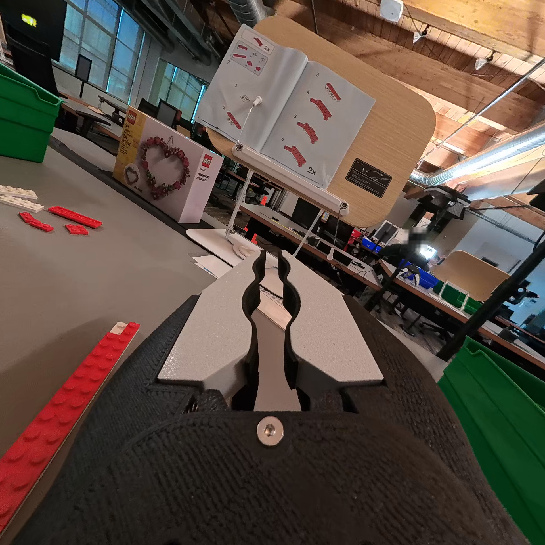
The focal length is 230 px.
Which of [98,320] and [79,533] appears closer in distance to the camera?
[79,533]

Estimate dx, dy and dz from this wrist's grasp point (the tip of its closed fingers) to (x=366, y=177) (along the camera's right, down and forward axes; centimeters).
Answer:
(15.7, -14.5, 22.8)

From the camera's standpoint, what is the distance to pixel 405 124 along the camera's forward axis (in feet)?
1.237

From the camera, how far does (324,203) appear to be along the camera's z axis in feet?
1.217

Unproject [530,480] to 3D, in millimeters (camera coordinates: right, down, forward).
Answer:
(170, 137, 151)

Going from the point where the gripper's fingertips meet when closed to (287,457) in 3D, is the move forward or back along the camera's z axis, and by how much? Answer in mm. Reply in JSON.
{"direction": "back", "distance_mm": 107}

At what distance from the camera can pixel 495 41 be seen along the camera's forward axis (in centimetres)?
227.2

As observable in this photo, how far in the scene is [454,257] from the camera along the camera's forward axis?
148.4cm

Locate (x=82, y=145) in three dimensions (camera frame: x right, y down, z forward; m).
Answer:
(-0.475, -0.318, 0.573)

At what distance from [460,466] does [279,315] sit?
0.269 m

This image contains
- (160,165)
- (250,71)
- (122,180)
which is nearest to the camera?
(250,71)

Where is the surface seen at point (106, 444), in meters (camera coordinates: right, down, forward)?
(-0.037, 0.039, 0.052)

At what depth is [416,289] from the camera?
143.0 cm

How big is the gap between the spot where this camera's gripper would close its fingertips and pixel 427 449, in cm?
12.1

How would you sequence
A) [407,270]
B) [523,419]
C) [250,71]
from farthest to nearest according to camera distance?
[407,270] → [250,71] → [523,419]

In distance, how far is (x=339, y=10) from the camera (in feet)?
11.130

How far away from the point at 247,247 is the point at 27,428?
380 millimetres

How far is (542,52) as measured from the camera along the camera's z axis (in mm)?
2173

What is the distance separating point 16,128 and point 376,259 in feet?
12.940

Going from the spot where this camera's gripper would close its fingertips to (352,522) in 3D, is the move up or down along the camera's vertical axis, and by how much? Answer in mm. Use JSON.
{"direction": "down", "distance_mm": 56}

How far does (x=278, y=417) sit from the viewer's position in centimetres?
5.3

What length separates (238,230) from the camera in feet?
7.530

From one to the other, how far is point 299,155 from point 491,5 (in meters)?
3.640

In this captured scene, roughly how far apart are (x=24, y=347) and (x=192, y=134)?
212.56 inches

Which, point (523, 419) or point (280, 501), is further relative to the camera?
point (523, 419)

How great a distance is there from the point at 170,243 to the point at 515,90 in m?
5.069

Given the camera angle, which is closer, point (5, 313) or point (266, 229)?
point (5, 313)
